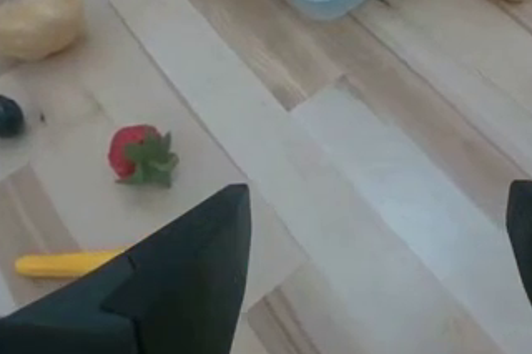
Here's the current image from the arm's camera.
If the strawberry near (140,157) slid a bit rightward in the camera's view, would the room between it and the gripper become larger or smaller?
smaller
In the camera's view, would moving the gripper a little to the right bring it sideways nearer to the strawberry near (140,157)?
no
